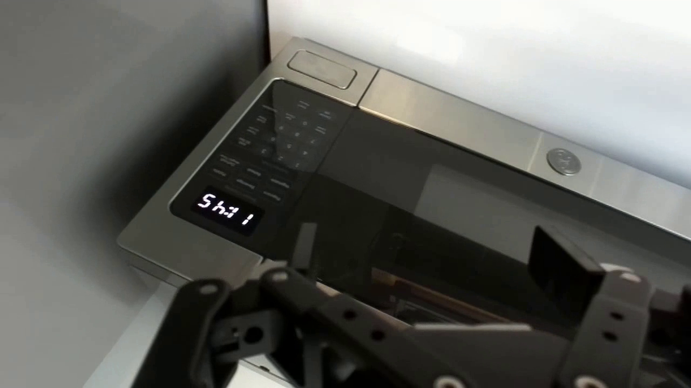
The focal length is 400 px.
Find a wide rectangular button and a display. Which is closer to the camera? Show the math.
Wide rectangular button: pixel (308, 63), depth ≈ 39.7 cm
Display: pixel (229, 210), depth ≈ 30.2 cm
Comparison: 30.2 < 39.7
Closer to the camera: display
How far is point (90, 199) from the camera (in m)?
0.345
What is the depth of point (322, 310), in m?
0.092
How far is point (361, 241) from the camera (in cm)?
30.7
